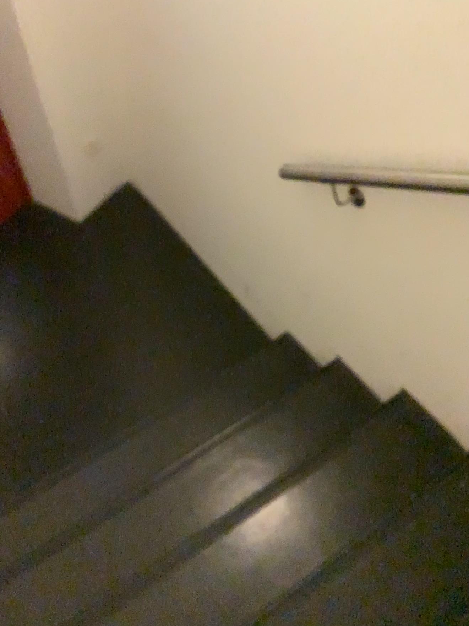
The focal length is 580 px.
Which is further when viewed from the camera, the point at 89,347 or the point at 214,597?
the point at 89,347

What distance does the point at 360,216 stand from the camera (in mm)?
1551

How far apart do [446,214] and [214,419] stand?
1119mm

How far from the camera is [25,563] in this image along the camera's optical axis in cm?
171

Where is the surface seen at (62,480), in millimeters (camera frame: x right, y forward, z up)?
(-600, 2007, -584)

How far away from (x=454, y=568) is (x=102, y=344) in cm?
165

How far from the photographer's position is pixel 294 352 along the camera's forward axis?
7.41 ft

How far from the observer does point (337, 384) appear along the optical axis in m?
2.00

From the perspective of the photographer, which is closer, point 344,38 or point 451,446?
point 344,38

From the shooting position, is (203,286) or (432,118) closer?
(432,118)

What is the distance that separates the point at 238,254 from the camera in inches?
93.3

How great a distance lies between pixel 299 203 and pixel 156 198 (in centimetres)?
129

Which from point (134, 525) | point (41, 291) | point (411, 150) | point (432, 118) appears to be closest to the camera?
point (432, 118)

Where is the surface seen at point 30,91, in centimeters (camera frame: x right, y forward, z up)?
(-85, 238, 92)

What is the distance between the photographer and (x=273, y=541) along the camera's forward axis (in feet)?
5.03

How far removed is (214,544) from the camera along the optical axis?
5.01 ft

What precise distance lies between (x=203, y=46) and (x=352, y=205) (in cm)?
73

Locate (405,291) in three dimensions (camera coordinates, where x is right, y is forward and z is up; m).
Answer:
(0.46, 1.55, 0.06)

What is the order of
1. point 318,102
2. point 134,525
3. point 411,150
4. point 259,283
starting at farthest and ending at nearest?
point 259,283 → point 134,525 → point 318,102 → point 411,150

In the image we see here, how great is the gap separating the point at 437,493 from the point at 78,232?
2.12m

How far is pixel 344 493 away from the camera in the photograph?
1603mm

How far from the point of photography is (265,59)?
1.56 meters

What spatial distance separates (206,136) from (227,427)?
3.40 ft
